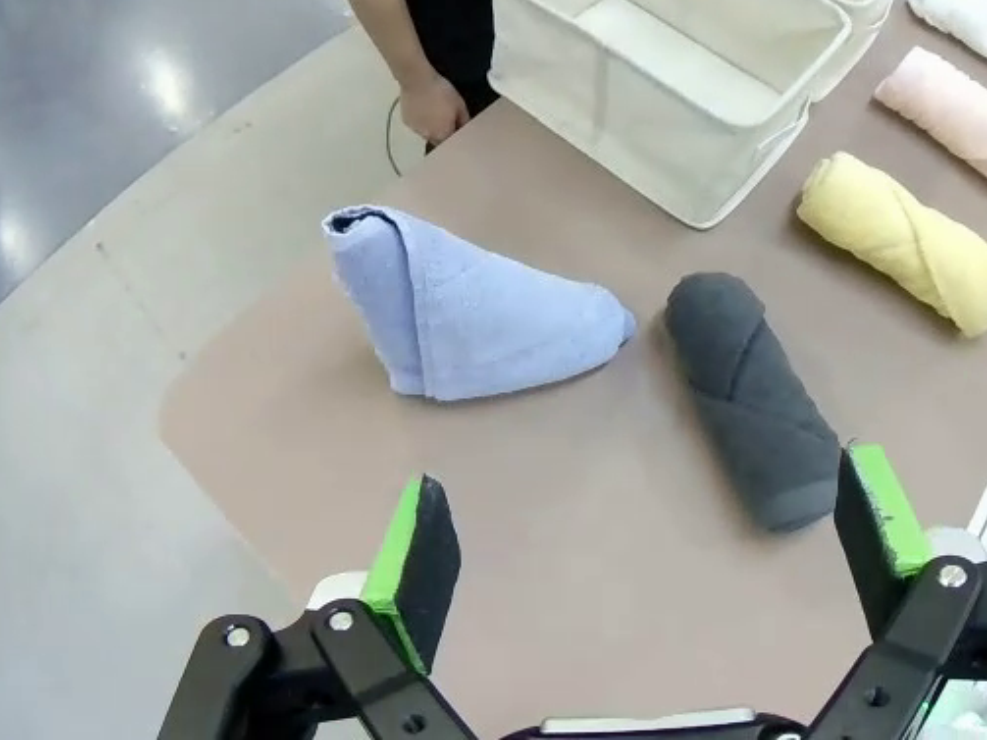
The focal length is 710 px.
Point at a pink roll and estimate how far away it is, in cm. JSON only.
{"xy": [964, 122], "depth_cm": 68.2}
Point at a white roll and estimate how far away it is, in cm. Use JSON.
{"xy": [982, 18], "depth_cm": 78.0}
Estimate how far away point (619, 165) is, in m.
0.65
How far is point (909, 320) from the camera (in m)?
0.62
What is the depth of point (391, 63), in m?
0.85
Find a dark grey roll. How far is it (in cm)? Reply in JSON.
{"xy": [752, 397], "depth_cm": 49.7}
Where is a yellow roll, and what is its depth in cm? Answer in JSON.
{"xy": [915, 240], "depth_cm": 58.4}
